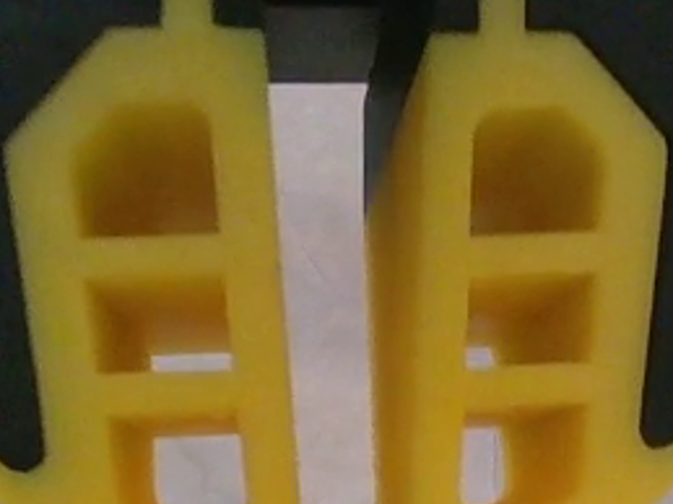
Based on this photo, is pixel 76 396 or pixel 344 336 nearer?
pixel 76 396

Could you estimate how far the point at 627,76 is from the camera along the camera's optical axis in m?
0.081

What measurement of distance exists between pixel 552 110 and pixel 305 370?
0.901ft

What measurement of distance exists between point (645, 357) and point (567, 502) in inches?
0.56

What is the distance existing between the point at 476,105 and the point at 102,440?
40 millimetres

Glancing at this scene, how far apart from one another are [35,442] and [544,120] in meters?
0.048

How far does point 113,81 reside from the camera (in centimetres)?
7.8

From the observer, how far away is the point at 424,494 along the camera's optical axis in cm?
8.5

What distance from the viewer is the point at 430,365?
0.271ft

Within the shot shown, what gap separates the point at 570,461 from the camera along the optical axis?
8.7cm

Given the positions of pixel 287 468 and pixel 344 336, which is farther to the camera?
pixel 344 336

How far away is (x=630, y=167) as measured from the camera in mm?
82

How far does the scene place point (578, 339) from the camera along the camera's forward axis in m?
0.086

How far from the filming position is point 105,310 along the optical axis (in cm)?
8.4

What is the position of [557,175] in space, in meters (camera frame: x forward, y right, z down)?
(0.087, 0.019, -0.006)

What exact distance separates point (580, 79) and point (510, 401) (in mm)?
26

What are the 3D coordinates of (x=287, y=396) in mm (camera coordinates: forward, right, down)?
(82, -4, 12)

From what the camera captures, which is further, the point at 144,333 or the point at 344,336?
the point at 344,336

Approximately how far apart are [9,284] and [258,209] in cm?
2.0

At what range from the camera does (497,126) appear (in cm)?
8.3

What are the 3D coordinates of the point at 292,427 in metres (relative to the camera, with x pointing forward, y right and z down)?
(0.082, -0.004, 0.014)
